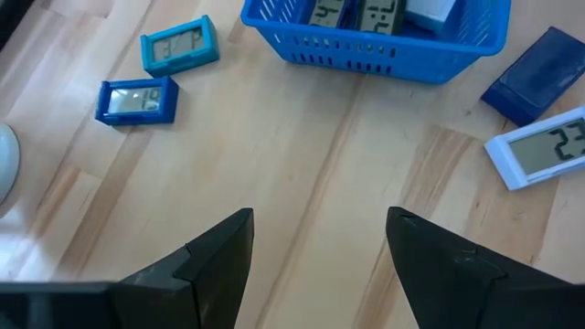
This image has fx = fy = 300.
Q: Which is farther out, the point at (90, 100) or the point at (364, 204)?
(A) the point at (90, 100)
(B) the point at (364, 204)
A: (A)
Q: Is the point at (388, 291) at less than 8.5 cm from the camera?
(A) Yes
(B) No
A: (B)
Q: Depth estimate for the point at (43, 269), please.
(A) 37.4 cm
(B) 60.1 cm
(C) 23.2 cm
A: (C)
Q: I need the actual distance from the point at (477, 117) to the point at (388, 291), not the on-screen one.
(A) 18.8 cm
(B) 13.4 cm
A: (B)
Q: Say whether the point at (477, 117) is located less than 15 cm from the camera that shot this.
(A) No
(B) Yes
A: (A)
